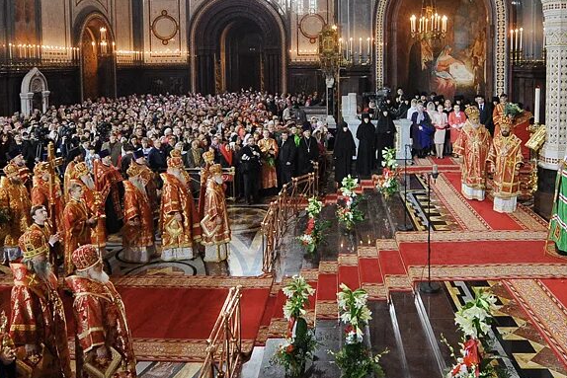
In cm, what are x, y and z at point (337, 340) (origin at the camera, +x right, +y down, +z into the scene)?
(57, 156, 659)

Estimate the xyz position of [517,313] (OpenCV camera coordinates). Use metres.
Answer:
(2.34, 1.24, 6.29)

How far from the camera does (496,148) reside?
10.6 meters

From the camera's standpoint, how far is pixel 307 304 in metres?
7.22

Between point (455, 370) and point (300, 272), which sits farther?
point (300, 272)

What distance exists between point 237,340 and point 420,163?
1093cm

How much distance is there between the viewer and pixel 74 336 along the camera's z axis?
18.4ft

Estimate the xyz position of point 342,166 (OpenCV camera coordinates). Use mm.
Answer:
(1414, -553, 14967)

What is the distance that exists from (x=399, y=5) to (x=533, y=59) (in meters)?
6.29

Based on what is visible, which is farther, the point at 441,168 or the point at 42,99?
the point at 42,99

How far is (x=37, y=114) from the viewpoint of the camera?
781 inches

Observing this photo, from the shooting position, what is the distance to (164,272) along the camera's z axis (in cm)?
941

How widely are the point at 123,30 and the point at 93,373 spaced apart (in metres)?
27.8

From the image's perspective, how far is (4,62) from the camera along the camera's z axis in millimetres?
20559

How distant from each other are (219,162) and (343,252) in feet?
17.4

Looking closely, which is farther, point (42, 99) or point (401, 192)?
point (42, 99)

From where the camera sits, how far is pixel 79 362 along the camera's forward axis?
5411mm

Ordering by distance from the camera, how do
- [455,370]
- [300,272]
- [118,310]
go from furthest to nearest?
[300,272]
[118,310]
[455,370]

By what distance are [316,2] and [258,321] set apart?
26.7 meters

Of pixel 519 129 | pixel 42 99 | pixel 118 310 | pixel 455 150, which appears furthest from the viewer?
pixel 42 99

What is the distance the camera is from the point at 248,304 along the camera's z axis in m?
8.09

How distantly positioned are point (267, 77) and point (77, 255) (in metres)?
30.1

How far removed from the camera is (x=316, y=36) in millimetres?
31864
